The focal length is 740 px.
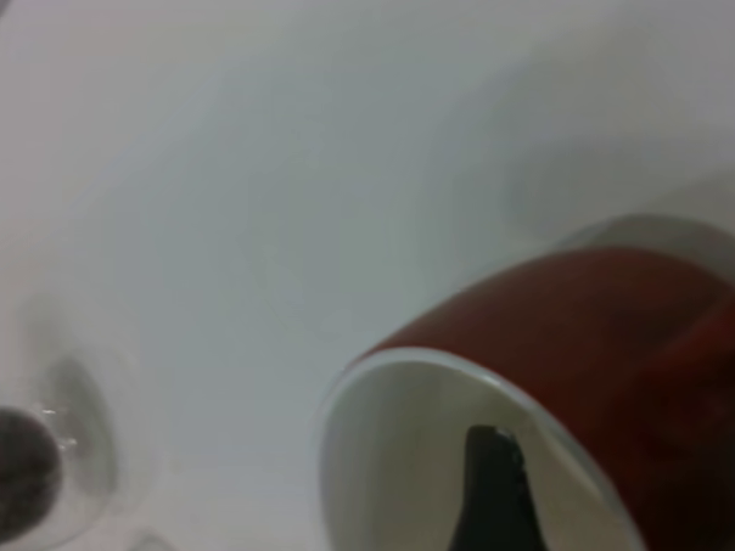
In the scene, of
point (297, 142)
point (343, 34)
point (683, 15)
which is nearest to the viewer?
point (683, 15)

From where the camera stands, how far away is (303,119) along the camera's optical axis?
0.267 metres

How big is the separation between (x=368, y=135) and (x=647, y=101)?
9.4 centimetres

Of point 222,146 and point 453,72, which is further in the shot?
point 222,146

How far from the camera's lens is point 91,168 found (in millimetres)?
372

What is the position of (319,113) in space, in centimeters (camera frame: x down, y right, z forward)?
(-5.7, -1.7, 26.1)

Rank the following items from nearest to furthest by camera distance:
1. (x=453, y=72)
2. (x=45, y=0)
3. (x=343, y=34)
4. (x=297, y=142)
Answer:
(x=453, y=72) < (x=343, y=34) < (x=297, y=142) < (x=45, y=0)

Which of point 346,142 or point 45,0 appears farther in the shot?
point 45,0

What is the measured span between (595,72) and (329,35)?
0.096 m

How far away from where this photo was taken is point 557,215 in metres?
0.209

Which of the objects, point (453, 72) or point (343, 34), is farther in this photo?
point (343, 34)

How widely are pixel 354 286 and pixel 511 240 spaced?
0.224 feet

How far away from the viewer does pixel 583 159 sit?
200 mm

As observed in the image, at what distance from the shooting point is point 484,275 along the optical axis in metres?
0.227

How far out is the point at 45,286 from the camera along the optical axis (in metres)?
0.444

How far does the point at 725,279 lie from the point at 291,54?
162 mm

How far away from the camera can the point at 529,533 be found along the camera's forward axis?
9.3cm

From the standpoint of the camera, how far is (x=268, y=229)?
0.952 feet

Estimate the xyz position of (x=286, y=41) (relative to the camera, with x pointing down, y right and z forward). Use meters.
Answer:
(-0.083, -0.029, 0.262)

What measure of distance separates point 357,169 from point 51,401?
321 millimetres

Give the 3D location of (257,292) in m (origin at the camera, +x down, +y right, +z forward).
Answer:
(0.007, -0.045, 0.304)

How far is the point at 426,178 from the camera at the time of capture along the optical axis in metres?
0.236

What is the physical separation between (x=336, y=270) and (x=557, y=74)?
10.9 centimetres
